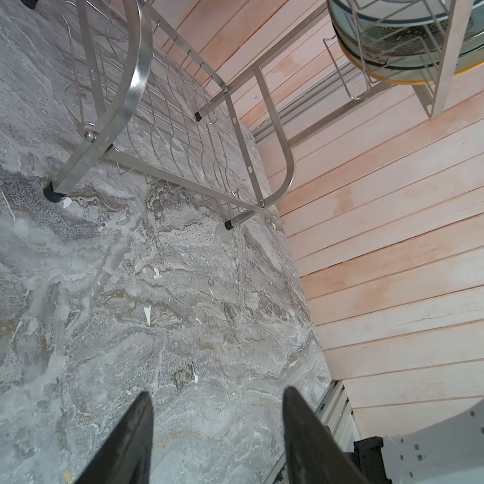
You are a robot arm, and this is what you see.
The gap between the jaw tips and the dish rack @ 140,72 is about 18.8 centimeters.
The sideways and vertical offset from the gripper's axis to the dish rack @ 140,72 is 5.2 centimeters to the left and 10.2 centimeters up.
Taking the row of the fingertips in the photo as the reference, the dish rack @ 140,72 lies above it.
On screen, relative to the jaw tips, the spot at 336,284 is higher.
